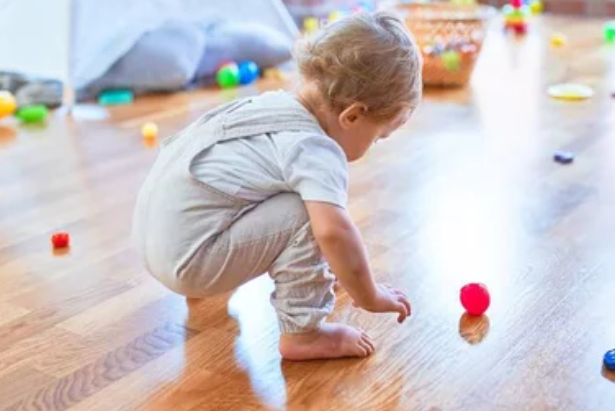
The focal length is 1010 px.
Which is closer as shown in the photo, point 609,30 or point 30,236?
point 30,236

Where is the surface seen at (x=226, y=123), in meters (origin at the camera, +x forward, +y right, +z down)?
(1.27, -0.10, -0.10)

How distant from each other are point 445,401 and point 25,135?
5.05 feet

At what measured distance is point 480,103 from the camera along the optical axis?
2658 millimetres

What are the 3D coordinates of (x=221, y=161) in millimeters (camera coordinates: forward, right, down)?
(1259, -106, -55)

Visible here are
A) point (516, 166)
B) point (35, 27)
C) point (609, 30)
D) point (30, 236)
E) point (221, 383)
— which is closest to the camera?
point (221, 383)

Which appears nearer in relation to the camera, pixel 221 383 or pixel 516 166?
pixel 221 383

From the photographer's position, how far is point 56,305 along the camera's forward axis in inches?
57.2

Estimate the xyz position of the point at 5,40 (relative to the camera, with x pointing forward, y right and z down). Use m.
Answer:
(2.69, -0.80, -0.44)

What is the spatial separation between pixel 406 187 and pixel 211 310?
2.16 ft

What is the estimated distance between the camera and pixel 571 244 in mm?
1651

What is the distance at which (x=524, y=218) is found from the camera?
178cm

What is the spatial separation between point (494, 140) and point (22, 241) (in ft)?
3.60

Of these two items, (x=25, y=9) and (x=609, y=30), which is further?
(x=609, y=30)

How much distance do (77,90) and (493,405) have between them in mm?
1910

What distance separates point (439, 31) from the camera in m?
2.81

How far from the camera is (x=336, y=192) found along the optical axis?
1.19 m

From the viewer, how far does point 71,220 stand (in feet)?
5.96

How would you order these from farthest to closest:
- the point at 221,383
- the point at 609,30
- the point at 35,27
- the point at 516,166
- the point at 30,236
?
the point at 609,30, the point at 35,27, the point at 516,166, the point at 30,236, the point at 221,383

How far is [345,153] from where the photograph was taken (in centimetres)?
129

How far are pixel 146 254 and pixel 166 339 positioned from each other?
0.12 m

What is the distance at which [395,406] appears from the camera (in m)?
1.16

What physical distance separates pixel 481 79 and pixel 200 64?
0.82m
